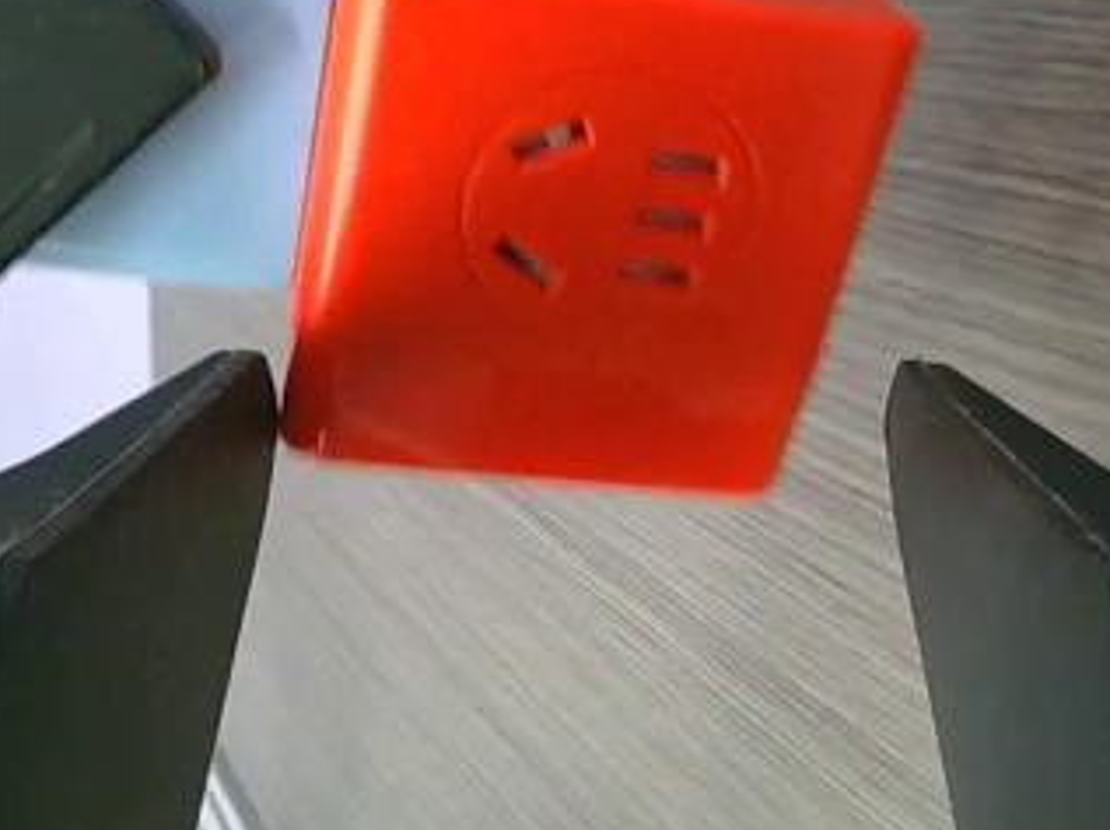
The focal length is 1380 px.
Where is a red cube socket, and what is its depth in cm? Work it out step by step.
Position in the image: (607, 117)
Edge pixels: (322, 91), (881, 160)
Size in the image = √((881 − 322)² + (160 − 91)²) = 563 px
True size ≈ 5.6 cm
Distance from the camera = focal length × true size ÷ size in the image = 1380 × 5.6 ÷ 563 = 13.7 cm
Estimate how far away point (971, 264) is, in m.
0.20
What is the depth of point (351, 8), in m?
0.13
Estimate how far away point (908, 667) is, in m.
0.21
